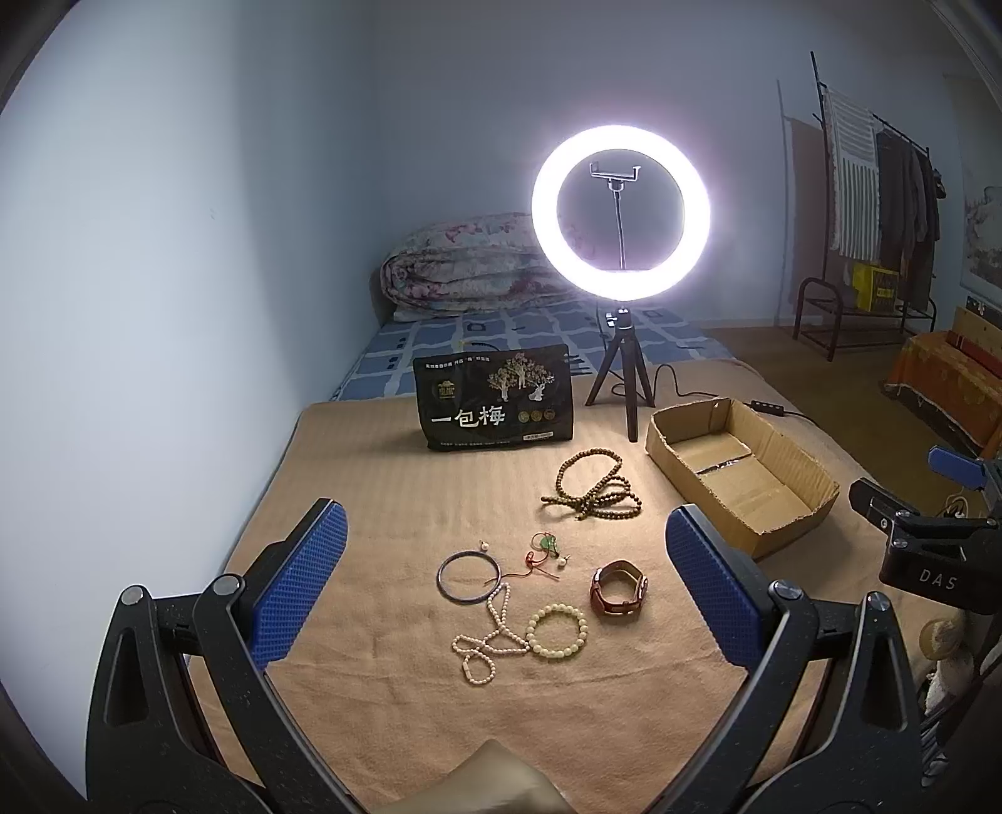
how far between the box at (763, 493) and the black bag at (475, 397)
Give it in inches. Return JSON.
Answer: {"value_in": 17.5}
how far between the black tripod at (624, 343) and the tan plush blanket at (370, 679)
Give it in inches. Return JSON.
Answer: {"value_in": 22.1}
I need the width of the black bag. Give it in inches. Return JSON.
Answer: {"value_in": 5.7}
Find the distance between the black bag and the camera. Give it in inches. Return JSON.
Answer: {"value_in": 23.0}
